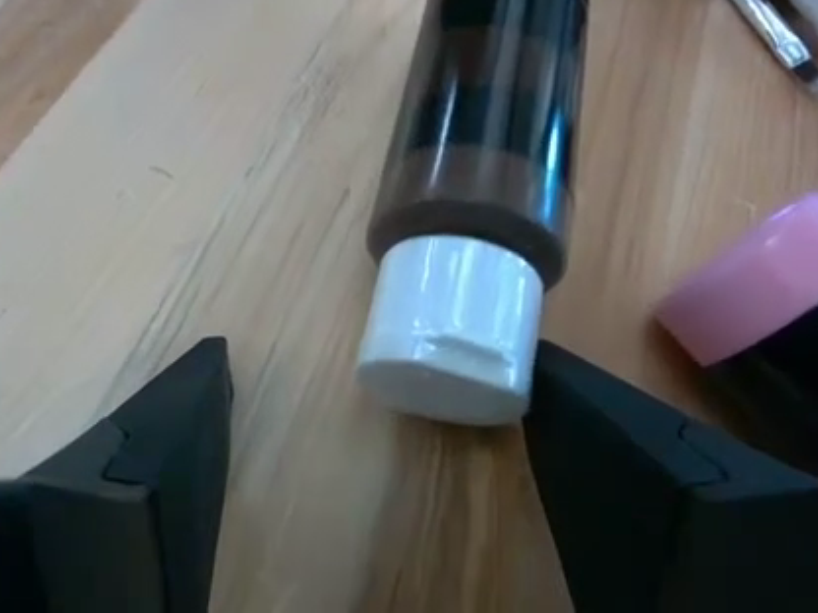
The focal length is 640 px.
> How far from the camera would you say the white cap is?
approx. 8.8 cm
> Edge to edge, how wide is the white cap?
approx. 2.4 cm
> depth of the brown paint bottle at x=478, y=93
approx. 10.3 cm
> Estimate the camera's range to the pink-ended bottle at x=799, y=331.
approx. 9.6 cm
